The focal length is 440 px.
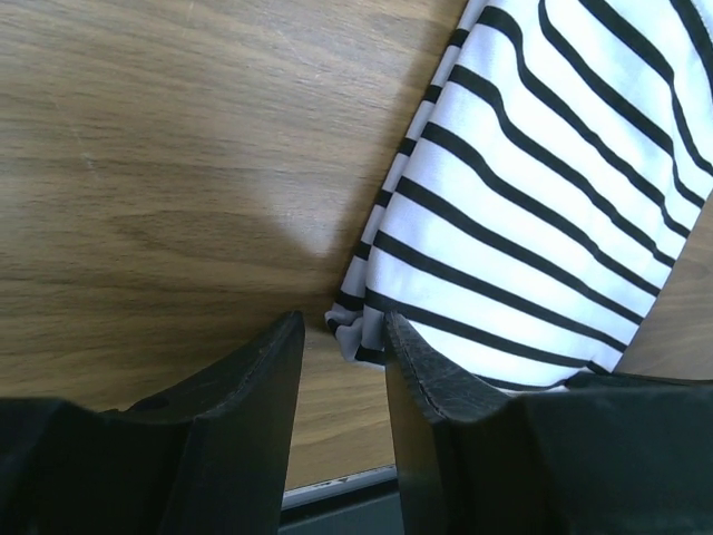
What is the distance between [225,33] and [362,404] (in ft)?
0.47

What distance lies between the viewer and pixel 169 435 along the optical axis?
4.9cm

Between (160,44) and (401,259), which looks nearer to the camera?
(160,44)

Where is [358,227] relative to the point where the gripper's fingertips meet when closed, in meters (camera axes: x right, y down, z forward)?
(0.005, -0.032, 0.002)

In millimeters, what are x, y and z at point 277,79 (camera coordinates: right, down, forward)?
(-23, -54, 120)

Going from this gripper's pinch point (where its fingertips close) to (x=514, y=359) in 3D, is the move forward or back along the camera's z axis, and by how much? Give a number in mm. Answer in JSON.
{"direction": "forward", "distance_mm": 58}

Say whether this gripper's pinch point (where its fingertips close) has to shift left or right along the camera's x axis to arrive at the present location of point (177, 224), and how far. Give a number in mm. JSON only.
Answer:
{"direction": "left", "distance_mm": 45}

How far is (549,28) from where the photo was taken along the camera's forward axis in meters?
0.15

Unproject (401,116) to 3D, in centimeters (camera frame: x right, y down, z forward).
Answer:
(1.4, -5.2, 14.4)

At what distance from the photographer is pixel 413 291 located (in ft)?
0.52

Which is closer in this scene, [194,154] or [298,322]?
[194,154]

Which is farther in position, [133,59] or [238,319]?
[238,319]

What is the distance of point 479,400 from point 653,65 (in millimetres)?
183

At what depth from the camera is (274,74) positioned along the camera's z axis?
0.12 meters

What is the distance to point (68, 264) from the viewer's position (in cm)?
11.1

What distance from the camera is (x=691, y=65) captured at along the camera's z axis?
19.3cm

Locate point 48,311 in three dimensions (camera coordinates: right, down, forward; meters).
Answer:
(-0.081, 0.010, 0.112)

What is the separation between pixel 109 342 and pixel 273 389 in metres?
0.06

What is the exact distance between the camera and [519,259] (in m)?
0.18

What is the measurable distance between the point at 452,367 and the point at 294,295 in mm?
71

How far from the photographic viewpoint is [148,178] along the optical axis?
11.3 cm

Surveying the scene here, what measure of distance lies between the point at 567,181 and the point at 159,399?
0.17 m

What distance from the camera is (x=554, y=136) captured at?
0.554 ft

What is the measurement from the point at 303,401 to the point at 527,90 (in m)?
0.14

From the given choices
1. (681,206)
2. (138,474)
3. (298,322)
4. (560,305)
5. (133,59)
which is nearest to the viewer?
(138,474)

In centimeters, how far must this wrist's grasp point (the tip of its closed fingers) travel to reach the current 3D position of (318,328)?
1.4

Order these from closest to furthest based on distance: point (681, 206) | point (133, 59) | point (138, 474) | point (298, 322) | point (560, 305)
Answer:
point (138, 474)
point (133, 59)
point (298, 322)
point (560, 305)
point (681, 206)
